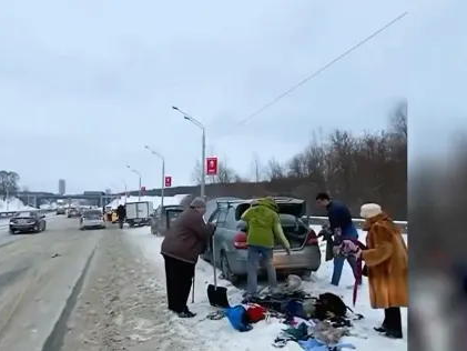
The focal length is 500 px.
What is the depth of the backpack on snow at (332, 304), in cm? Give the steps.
Endpoints: (314, 306), (346, 307)
Physical span ≈ 33.0 cm
Span in the image = √((346 − 314)² + (307 − 306)²) = 32 px
Depth = focal length × physical span ÷ span in the image = 500 × 33.0 ÷ 32 = 515.6 cm
